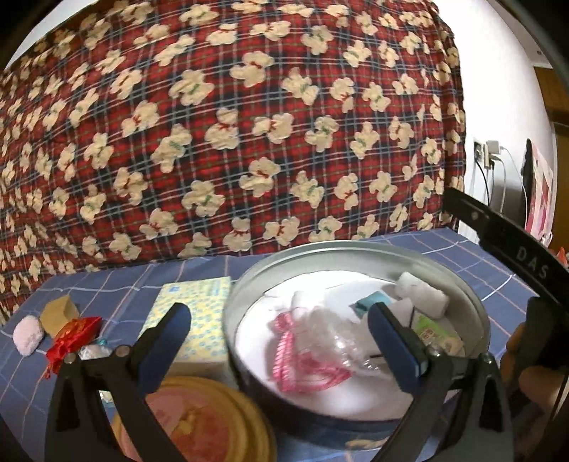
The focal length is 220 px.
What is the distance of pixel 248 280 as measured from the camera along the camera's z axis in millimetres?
238

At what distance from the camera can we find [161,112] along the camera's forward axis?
0.28m

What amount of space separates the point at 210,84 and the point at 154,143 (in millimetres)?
140

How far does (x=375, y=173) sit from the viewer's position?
1.425 ft

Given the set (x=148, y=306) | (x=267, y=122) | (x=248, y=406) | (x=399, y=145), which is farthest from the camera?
(x=399, y=145)

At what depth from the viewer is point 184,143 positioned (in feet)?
1.05

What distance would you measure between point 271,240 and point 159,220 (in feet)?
0.75

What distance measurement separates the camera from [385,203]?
0.47 metres

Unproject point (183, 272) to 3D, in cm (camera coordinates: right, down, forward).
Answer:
(-17.7, 5.4, 37.6)

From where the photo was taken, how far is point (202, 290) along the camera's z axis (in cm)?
23.0

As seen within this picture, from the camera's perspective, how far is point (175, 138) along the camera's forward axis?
0.31m

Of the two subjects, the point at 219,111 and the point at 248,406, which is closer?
the point at 248,406

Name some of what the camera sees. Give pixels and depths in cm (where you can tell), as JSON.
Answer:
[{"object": "pink puff", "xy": [28, 336]}, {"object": "round tin", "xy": [320, 248], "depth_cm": 31.0}]

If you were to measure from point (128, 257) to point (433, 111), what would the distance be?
83.8 cm

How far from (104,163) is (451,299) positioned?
0.59 metres

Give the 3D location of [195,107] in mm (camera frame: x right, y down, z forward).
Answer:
(-141, -230, 297)

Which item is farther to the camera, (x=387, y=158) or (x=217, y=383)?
(x=387, y=158)

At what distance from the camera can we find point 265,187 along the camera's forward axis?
392 mm
